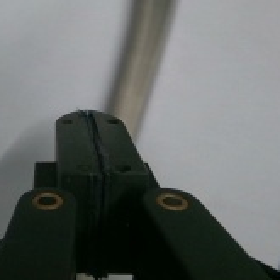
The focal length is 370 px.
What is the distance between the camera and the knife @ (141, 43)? around 14.1 centimetres
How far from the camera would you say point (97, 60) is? around 13.4 centimetres
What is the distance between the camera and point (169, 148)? around 13.1 centimetres
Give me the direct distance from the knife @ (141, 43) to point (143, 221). around 8.7 centimetres
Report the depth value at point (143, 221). around 7.1 centimetres
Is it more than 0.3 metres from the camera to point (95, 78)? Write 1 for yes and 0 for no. 0
